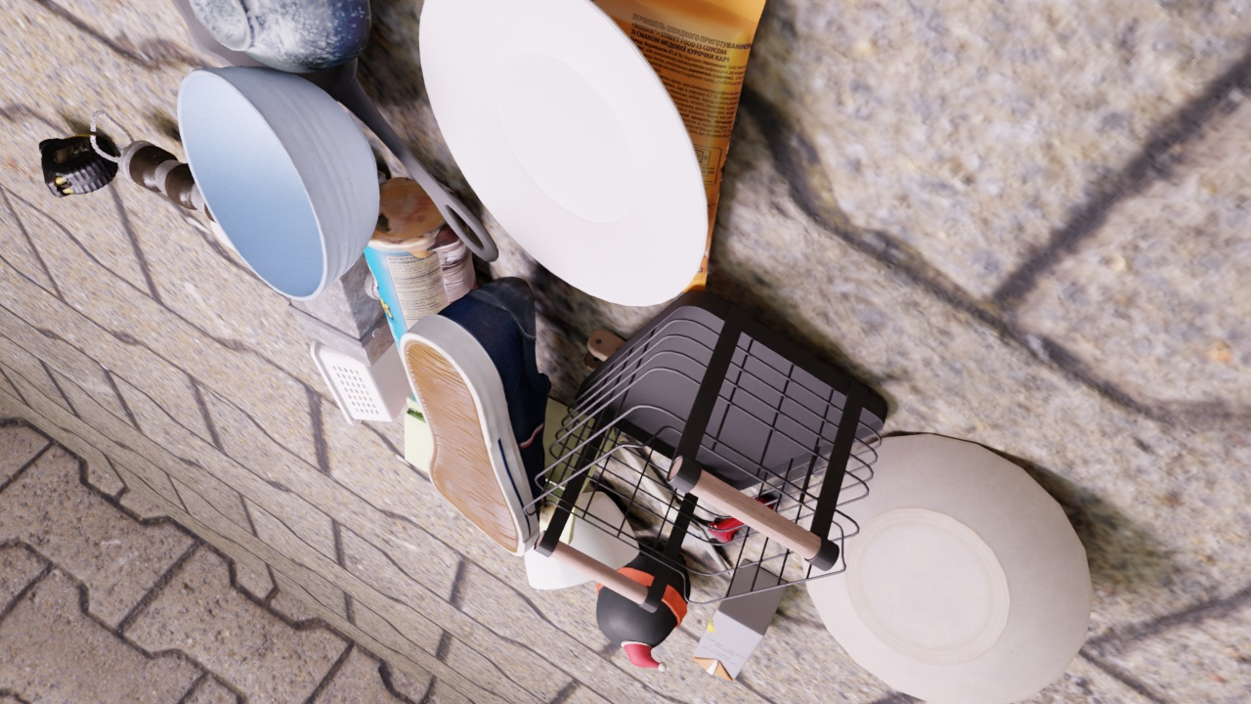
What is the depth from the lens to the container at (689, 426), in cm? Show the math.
Opposite edges: (574, 396), (857, 529)
Actual span across the view ≈ 21.6 cm
Apparent span = √((857 - 574)² + (529 - 396)²) = 313 px
Focal length ≈ 900 px
Distance from the camera = focal length × actual span / apparent span = 900 × 21.6 / 313 = 62.1 cm
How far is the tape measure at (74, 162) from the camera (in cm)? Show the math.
Opposite edges: (41, 166), (118, 166)
Actual span across the view ≈ 7.5 cm
Apparent span = 118 - 41 = 77 px
Distance from the camera = focal length × actual span / apparent span = 900 × 7.5 / 77 = 87.7 cm
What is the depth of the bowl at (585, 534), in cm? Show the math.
Opposite edges: (525, 567), (631, 527)
Actual span across the view ≈ 11.3 cm
Apparent span = √((631 - 525)² + (567 - 527)²) = 113 px
Distance from the camera = focal length × actual span / apparent span = 900 × 11.3 / 113 = 90.0 cm
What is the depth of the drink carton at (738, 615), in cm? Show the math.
Opposite edges: (767, 570), (713, 675)
Actual span across the view ≈ 11.6 cm
Apparent span = √((767 - 713)² + (675 - 570)²) = 118 px
Distance from the camera = focal length × actual span / apparent span = 900 × 11.6 / 118 = 88.5 cm
